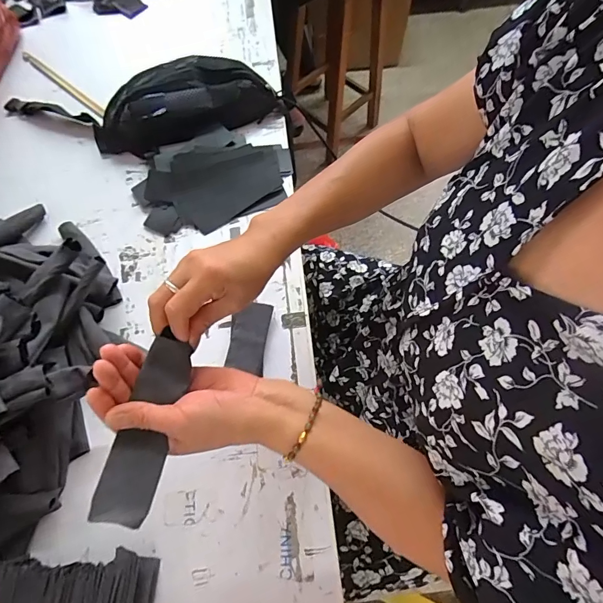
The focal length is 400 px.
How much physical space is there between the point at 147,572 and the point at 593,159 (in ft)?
1.75

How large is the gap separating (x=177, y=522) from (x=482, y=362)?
38.7cm

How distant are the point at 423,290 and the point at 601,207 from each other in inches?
5.58

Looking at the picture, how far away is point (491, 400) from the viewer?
24.6cm

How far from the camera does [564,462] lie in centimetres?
20.4

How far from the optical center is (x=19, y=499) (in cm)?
44.0

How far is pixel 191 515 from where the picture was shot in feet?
1.50

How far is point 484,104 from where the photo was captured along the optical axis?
319 millimetres

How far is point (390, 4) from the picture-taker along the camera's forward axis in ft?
5.00

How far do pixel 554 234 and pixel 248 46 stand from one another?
0.75 m

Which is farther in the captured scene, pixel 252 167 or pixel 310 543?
pixel 252 167

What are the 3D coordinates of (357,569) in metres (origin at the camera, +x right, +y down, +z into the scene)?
(0.072, 0.347, 0.521)

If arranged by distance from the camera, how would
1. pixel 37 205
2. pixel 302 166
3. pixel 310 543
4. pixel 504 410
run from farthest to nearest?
pixel 302 166 > pixel 37 205 > pixel 310 543 > pixel 504 410

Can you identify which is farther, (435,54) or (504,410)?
(435,54)

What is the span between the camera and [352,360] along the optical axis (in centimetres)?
49.9

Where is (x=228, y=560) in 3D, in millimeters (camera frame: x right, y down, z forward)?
(-79, 282, 439)

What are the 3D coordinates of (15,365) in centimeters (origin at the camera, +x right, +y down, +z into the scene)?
(-31.1, 7.0, 43.8)

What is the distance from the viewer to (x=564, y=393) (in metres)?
0.21

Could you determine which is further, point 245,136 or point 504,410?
point 245,136

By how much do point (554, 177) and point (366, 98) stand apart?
1.46 meters

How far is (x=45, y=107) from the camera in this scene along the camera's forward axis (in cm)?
70.1

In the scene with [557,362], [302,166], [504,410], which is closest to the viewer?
[557,362]

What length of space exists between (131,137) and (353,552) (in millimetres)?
700
